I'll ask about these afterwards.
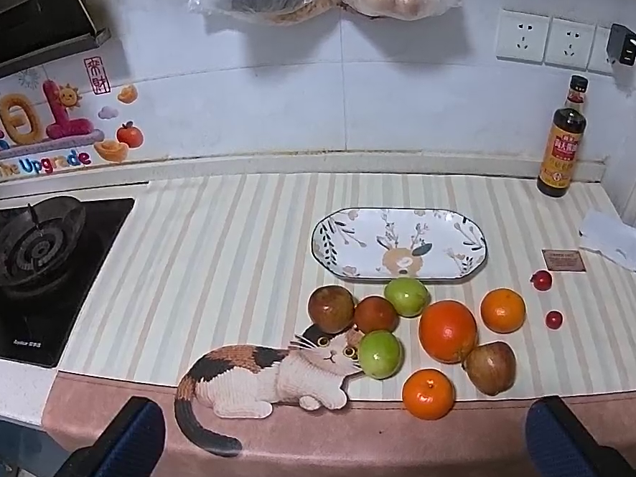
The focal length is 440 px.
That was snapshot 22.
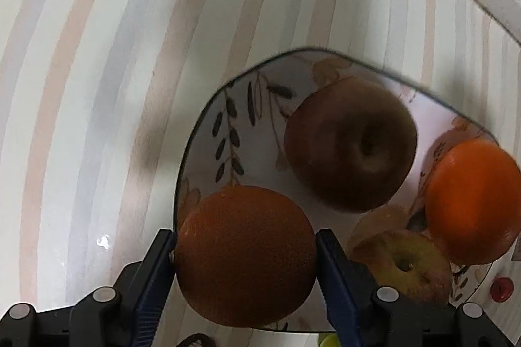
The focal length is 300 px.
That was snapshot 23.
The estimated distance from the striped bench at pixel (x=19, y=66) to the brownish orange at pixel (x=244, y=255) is 0.166 meters.
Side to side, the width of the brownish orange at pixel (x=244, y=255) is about 0.047 meters.
